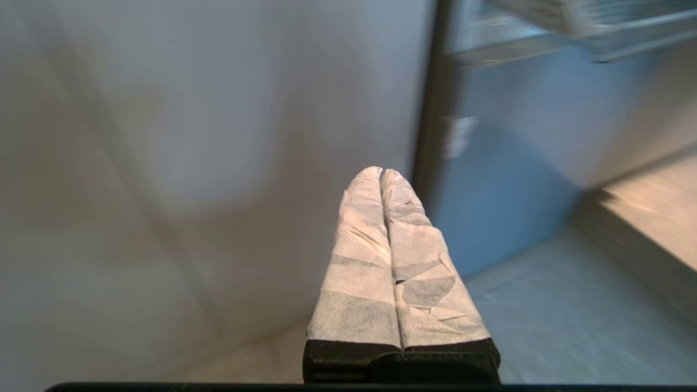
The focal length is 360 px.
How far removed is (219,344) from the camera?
3.269 ft

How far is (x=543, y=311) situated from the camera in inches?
44.28

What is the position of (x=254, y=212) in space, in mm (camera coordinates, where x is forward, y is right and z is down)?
(726, -185, 32)

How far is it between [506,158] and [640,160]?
3.154 feet

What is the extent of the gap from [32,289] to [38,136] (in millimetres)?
313

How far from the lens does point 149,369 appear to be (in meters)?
0.933

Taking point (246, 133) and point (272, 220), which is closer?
point (246, 133)

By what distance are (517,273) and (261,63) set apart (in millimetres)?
1091

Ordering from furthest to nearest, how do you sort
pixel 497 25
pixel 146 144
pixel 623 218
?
pixel 623 218 > pixel 497 25 > pixel 146 144

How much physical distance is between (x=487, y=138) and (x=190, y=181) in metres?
0.583

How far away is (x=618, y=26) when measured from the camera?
0.501 m

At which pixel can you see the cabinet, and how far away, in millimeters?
(164, 136), 549 millimeters

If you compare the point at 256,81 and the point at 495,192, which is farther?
the point at 495,192

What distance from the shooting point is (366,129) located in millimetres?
711

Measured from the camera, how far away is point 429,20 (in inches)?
24.22

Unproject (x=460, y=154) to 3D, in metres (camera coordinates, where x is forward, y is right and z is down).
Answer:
(0.748, 0.236, -0.086)

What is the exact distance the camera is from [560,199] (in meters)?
1.114

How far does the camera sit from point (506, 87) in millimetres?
676
